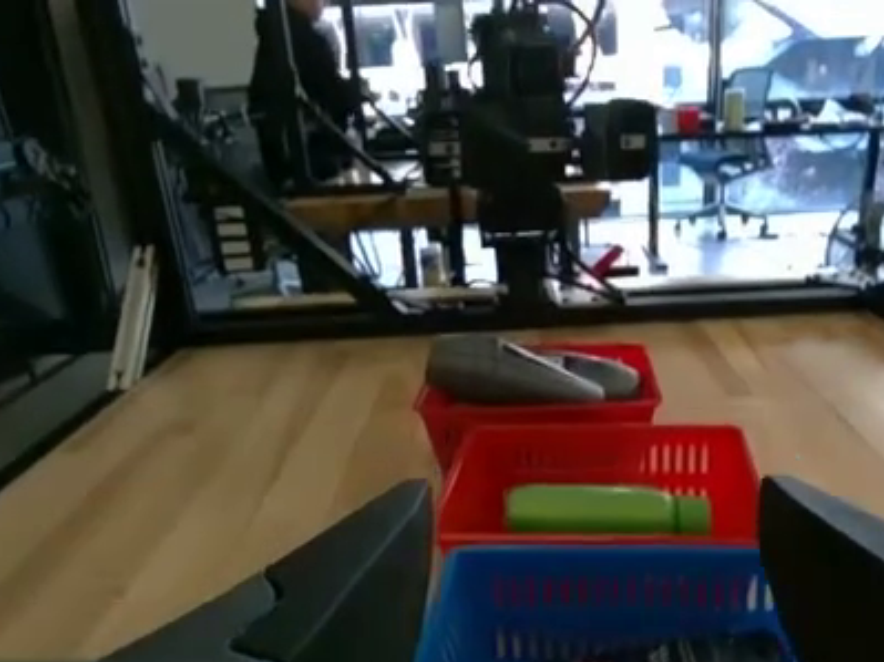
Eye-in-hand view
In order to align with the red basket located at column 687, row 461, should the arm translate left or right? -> right
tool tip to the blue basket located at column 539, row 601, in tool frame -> left: 1 cm; down: 13 cm; forward: 16 cm
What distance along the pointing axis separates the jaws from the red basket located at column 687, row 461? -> about 27 cm
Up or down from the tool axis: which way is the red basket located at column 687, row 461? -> down
